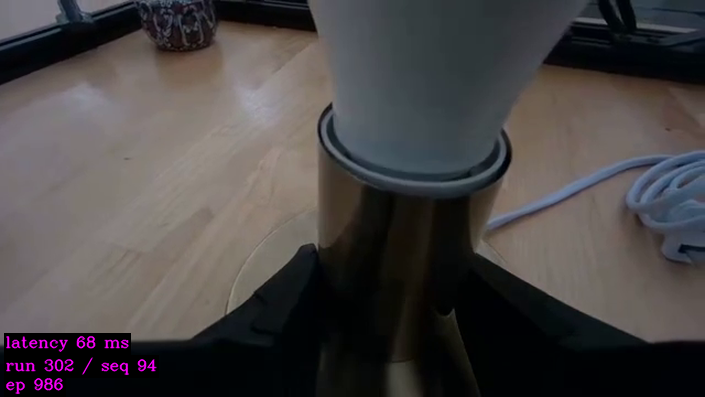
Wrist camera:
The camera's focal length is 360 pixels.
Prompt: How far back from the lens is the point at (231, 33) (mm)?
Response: 330

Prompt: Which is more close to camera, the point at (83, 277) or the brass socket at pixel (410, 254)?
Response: brass socket at pixel (410, 254)

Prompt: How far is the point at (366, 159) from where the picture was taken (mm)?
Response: 67

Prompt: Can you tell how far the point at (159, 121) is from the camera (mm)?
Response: 221

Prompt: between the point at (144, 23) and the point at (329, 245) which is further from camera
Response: point at (144, 23)

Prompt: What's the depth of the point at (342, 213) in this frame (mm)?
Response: 74

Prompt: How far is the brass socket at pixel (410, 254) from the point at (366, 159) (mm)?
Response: 22

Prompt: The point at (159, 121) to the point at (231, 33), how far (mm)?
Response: 153

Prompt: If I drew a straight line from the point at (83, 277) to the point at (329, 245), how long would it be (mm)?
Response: 115

